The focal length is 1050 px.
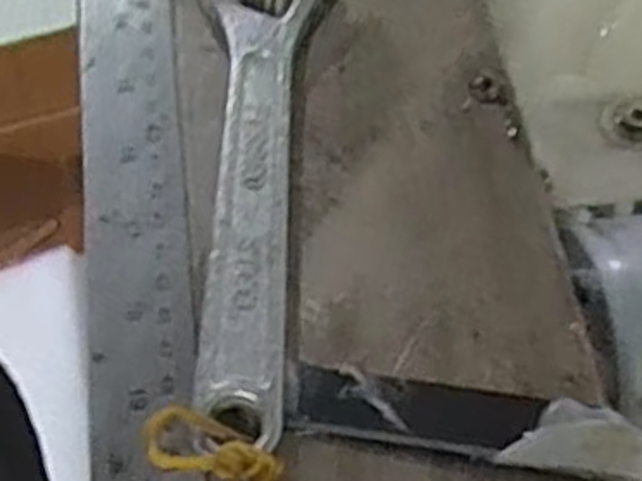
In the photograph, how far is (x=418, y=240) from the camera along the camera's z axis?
11.51 inches

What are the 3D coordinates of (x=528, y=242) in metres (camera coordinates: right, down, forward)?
(0.057, 0.001, 0.293)

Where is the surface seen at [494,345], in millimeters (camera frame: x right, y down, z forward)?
(45, 28, 277)

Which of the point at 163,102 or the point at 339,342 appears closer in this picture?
the point at 339,342

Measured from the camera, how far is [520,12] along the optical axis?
39.3cm

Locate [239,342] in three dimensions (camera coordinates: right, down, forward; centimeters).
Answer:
(-2.1, 2.6, 26.6)

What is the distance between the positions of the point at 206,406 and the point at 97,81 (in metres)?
0.11

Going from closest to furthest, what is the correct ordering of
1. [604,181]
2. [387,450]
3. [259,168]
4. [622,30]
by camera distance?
[387,450] → [259,168] → [604,181] → [622,30]

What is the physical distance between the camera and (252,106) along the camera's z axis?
0.30 metres

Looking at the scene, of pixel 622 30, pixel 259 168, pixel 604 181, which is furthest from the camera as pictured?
pixel 622 30

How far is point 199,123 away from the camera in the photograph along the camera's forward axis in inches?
12.13

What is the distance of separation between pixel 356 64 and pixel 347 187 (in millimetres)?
45

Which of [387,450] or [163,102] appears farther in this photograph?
[163,102]

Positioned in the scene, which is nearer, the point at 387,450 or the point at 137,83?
the point at 387,450

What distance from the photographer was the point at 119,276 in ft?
0.92

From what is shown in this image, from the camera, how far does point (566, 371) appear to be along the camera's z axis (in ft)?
0.89

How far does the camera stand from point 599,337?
0.29 m

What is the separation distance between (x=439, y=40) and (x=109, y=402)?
14.9 cm

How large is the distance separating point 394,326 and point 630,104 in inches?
4.76

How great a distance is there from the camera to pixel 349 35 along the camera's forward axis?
0.33 meters

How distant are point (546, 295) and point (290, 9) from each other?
0.12 m

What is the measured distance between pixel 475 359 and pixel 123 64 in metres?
0.14

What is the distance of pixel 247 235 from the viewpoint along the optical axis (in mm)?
282
